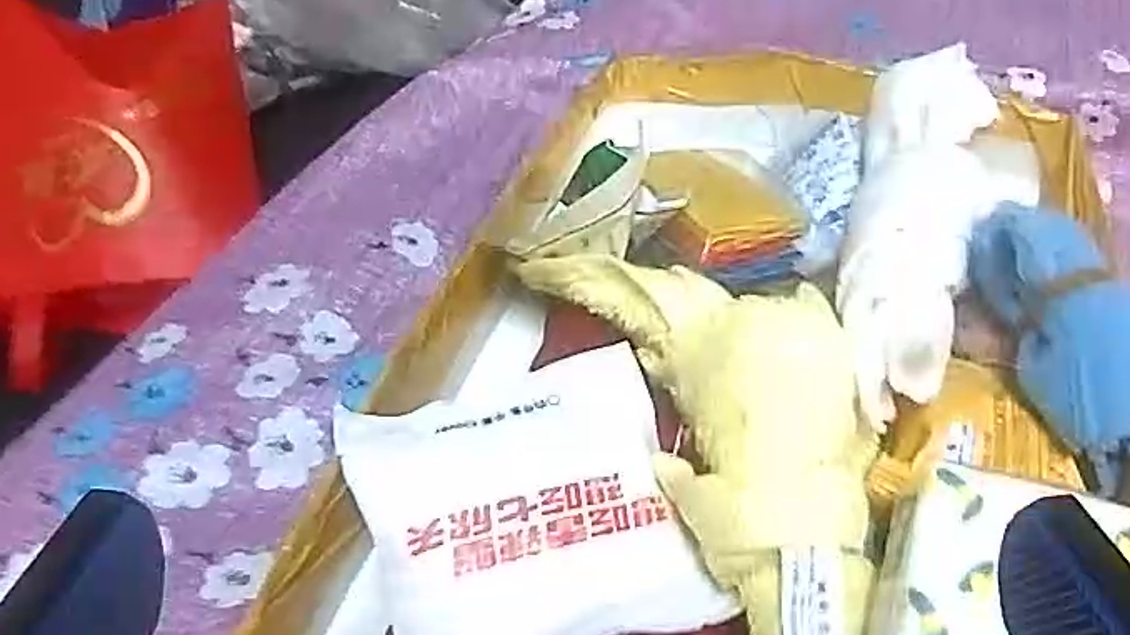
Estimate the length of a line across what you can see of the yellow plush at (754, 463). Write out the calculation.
Actual size ≈ 4.8 cm
Edge pixels: (677, 511), (857, 401)
Apparent size = √((857 − 677)² + (511 − 401)²) = 211 px
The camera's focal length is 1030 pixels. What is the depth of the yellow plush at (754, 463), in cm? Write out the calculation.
Depth = focal length × actual size ÷ apparent size = 1030 × 4.8 ÷ 211 = 23.4 cm
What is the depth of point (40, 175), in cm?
72.2
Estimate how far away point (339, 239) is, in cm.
35.8
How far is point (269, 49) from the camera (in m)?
1.020
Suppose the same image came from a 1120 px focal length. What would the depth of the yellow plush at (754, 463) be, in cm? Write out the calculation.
Depth = focal length × actual size ÷ apparent size = 1120 × 4.8 ÷ 211 = 25.5 cm
